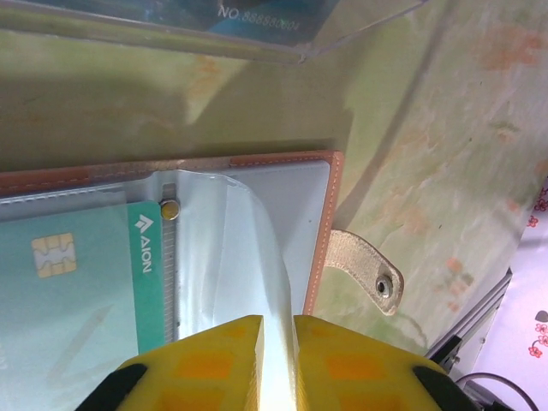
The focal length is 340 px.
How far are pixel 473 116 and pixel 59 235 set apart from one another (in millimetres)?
261

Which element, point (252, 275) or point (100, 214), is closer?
point (100, 214)

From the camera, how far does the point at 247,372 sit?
0.06 meters

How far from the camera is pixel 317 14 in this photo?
0.10m

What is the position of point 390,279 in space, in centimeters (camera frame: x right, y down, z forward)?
(4.9, 3.2, 14.2)

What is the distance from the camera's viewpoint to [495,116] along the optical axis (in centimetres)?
26.7

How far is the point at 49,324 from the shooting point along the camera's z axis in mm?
86

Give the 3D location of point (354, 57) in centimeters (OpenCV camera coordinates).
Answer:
(3.3, -6.1, 13.8)

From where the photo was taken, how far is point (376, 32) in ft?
0.47

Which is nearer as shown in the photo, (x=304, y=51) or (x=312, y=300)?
(x=304, y=51)

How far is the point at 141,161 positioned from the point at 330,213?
0.289ft

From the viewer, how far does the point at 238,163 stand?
0.12m

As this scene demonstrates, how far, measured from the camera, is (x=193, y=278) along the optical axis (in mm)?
115

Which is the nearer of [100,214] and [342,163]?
[100,214]

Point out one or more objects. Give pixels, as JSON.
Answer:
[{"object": "clear sleeve", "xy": [240, 247]}]

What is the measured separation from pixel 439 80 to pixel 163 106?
163mm

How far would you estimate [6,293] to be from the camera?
0.08 meters

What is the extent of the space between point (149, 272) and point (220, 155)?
0.144 feet
